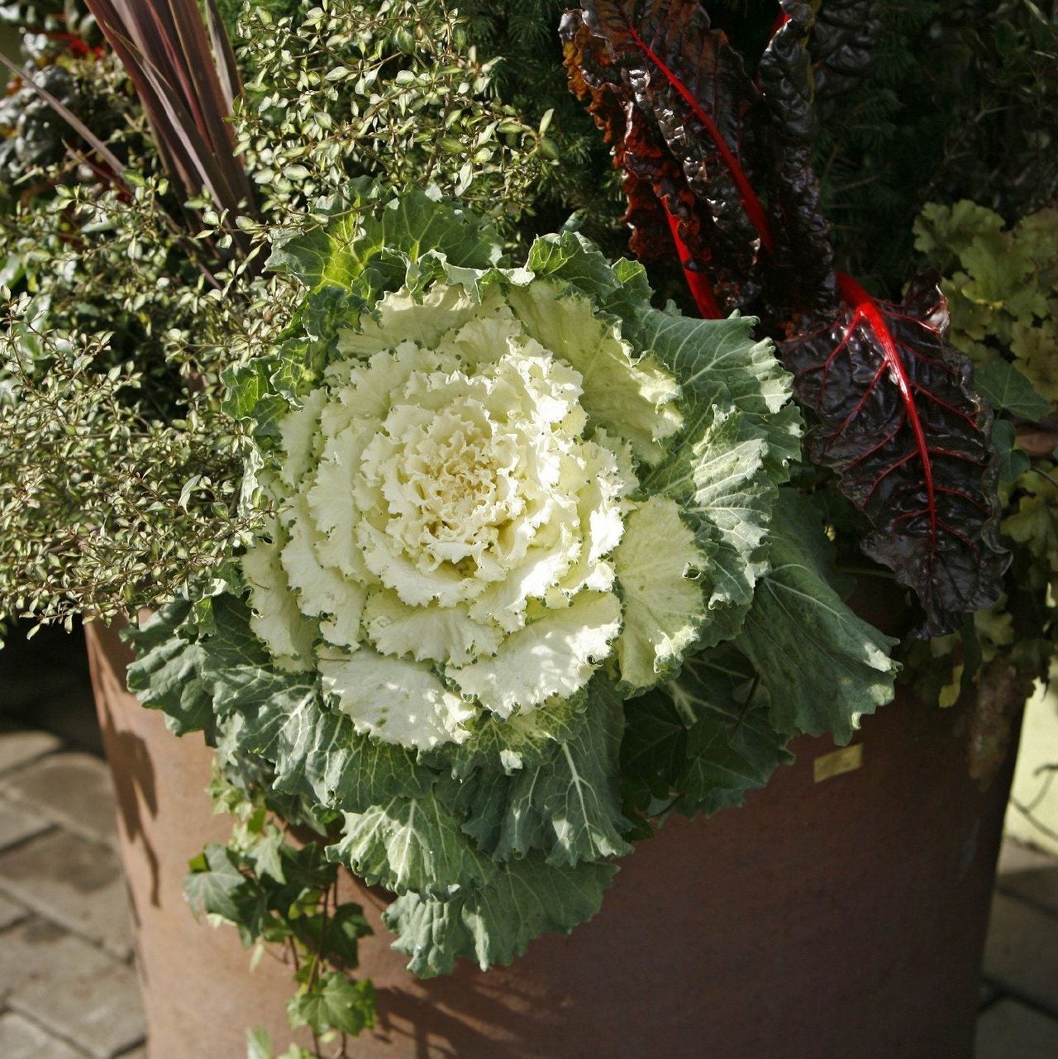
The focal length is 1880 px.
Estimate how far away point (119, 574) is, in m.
0.879
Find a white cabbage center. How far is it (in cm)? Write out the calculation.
Position in the image: (447, 523)
Edge pixels: (399, 742), (494, 301)
Size in the image = √((494 - 399)² + (742 - 301)²) = 451 px
True size ≈ 21.0 cm
Distance = focal length × true size / size in the image = 1880 × 21.0 / 451 = 87.5 cm
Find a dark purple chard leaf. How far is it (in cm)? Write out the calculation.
Position in the image: (906, 446)
Edge pixels: (839, 274), (966, 611)
Size in the image = √((966 - 839)² + (611 - 274)²) = 360 px
True size ≈ 17.5 cm
Distance = focal length × true size / size in the image = 1880 × 17.5 / 360 = 91.4 cm
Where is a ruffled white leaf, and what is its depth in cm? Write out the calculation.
Position in the image: (658, 592)
Edge pixels: (650, 685), (664, 497)
Size in the image = √((664 - 650)² + (685 - 497)²) = 189 px
True size ≈ 8.7 cm
Distance = focal length × true size / size in the image = 1880 × 8.7 / 189 = 86.5 cm
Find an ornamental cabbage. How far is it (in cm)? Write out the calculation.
Position in the image: (505, 576)
Edge pixels: (478, 221), (521, 952)
Size in the image = √((521 - 478)² + (952 - 221)²) = 732 px
True size ≈ 34.2 cm
Distance = focal length × true size / size in the image = 1880 × 34.2 / 732 = 87.8 cm
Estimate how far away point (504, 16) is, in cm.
105.0
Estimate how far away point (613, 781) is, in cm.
89.8
